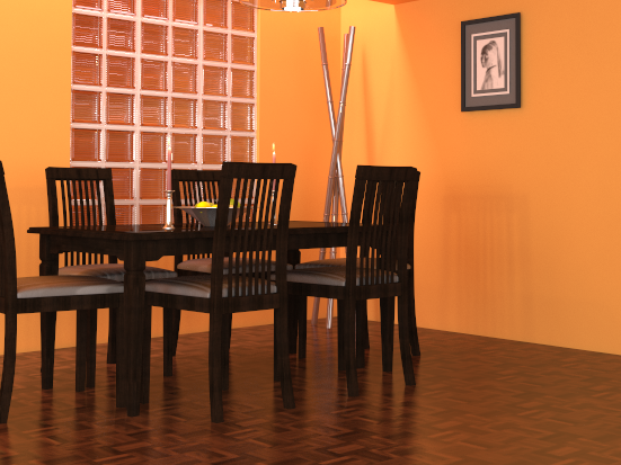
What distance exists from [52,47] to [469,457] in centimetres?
277

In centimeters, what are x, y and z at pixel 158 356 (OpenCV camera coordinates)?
(-65, 53, 435)

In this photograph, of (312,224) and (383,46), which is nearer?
(312,224)

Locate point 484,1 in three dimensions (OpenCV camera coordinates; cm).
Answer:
(86, -114, 484)

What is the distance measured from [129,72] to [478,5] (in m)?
1.74

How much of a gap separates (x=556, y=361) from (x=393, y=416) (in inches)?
48.7

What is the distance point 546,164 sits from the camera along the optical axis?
4.60 m

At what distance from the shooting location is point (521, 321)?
4741 millimetres

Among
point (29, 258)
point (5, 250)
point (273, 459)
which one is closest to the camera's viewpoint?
point (273, 459)

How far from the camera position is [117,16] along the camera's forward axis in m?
4.71

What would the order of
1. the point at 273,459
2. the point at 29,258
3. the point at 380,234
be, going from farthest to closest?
the point at 29,258 → the point at 380,234 → the point at 273,459

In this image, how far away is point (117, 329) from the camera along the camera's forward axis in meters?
3.33

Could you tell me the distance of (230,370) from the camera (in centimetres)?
400

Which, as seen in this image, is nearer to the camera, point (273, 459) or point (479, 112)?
point (273, 459)

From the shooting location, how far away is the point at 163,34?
16.0 ft

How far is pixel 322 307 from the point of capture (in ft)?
18.4

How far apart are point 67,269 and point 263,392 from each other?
35.4 inches

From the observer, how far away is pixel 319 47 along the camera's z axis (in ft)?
18.1

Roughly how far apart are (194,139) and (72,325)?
1097mm

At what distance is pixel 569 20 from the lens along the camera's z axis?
4.47 m

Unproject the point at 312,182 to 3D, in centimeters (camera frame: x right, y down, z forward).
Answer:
(1, -28, 552)

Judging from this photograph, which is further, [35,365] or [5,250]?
[35,365]

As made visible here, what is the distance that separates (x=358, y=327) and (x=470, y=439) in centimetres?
119
